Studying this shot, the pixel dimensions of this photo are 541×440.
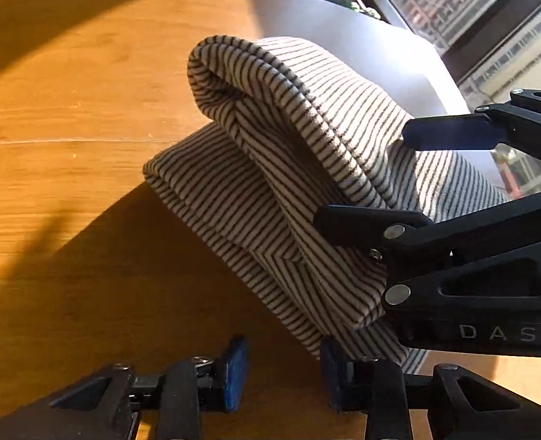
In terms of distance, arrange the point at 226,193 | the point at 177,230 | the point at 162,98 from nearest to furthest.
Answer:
the point at 226,193 < the point at 177,230 < the point at 162,98

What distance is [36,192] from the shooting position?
17.2cm

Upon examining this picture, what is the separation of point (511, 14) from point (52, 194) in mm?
1070

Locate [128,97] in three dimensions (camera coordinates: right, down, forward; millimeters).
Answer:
(-97, -85, 223)

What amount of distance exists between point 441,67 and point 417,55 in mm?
50

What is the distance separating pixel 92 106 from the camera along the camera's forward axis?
20.9 centimetres

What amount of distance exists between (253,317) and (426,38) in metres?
1.274

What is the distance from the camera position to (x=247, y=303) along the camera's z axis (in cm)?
19.3

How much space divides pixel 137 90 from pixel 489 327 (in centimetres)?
24.3

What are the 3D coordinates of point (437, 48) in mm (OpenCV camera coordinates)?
(559, -606, 1048)

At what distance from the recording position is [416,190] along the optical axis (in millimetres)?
153

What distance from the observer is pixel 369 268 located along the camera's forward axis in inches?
5.52

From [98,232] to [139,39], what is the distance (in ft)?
0.556

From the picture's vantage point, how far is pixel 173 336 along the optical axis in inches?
6.70

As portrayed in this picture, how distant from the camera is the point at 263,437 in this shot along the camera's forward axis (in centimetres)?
16.3

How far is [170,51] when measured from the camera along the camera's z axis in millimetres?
256

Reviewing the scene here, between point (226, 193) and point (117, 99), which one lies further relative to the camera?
point (117, 99)

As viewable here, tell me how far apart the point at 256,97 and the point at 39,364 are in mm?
159

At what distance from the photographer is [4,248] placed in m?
0.153

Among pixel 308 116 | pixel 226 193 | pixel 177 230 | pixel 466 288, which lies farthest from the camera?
pixel 177 230

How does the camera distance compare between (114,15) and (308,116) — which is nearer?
(308,116)

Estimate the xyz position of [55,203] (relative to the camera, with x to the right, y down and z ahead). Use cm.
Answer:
(-12.0, -1.2, 17.5)
